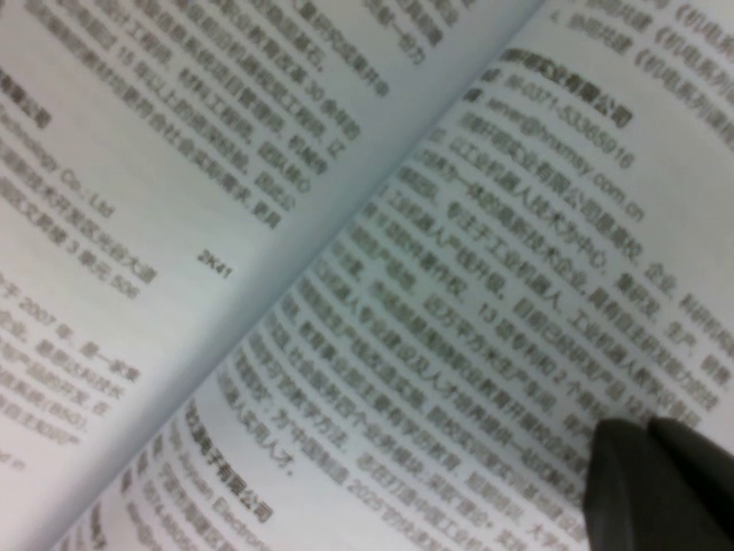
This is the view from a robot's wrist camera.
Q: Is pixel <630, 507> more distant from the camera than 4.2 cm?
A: Yes
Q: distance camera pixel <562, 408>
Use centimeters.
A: 12.1
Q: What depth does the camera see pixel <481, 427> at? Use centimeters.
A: 12.1
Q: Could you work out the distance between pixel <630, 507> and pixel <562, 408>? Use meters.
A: 0.032
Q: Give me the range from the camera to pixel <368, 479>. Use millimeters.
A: 123
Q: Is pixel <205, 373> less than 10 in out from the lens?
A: Yes
